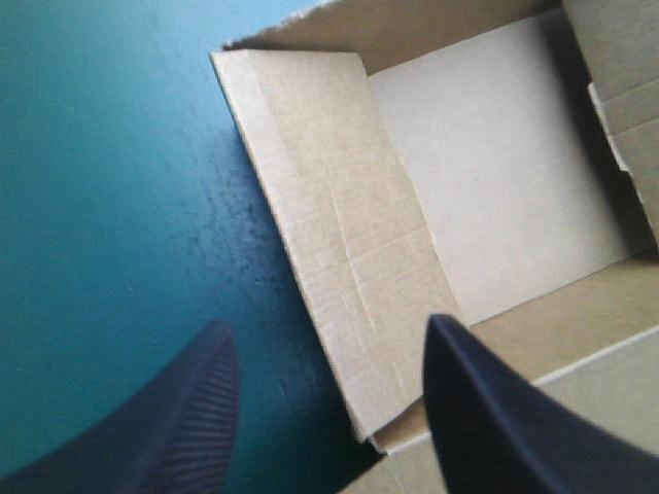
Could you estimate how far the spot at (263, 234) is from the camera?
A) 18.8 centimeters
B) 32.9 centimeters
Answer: B
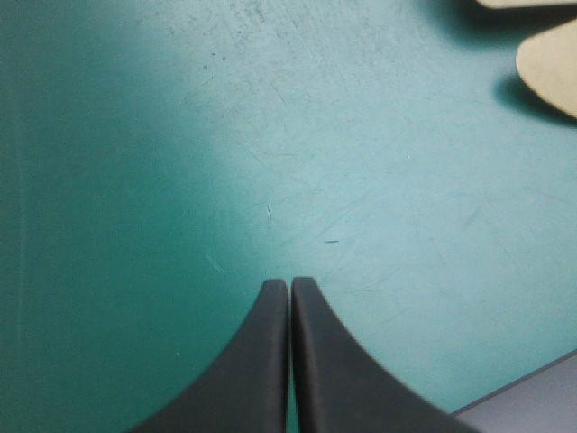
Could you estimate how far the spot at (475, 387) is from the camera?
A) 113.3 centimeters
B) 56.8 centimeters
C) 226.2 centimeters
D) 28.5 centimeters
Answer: D
